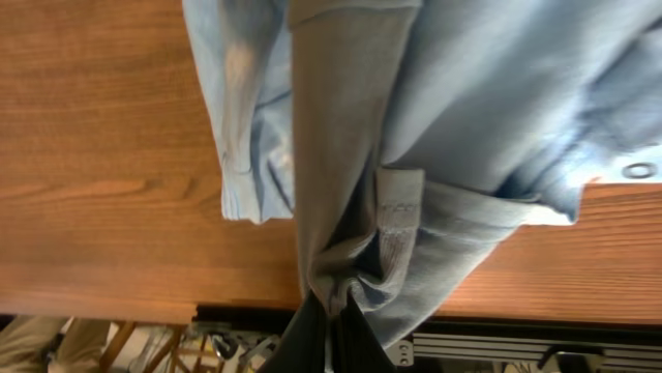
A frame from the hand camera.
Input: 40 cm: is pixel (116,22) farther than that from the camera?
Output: No.
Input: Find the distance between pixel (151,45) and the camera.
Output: 17.3 cm.
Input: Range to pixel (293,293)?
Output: 34.8 cm.
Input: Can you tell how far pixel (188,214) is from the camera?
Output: 27.5 cm.
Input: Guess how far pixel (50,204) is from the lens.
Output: 29.2 cm.
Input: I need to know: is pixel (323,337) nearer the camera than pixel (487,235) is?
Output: Yes.
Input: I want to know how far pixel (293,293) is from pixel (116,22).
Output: 27.3 cm.
